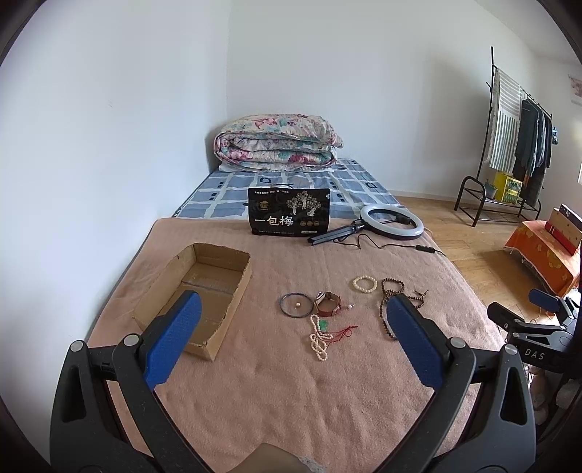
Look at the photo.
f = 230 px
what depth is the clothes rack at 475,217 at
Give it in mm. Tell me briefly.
About 1455 mm.
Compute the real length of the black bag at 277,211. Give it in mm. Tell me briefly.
Roughly 235 mm.
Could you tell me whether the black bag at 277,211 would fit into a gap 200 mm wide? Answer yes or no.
yes
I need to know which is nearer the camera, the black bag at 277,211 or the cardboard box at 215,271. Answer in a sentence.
That's the cardboard box.
